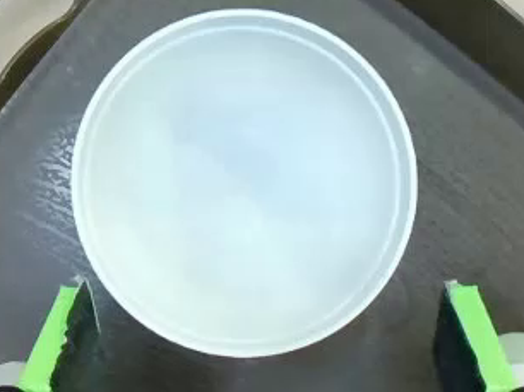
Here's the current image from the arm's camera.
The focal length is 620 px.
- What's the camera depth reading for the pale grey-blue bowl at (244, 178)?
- 9.6 inches.
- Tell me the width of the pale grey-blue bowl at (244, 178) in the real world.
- 4.5 inches.
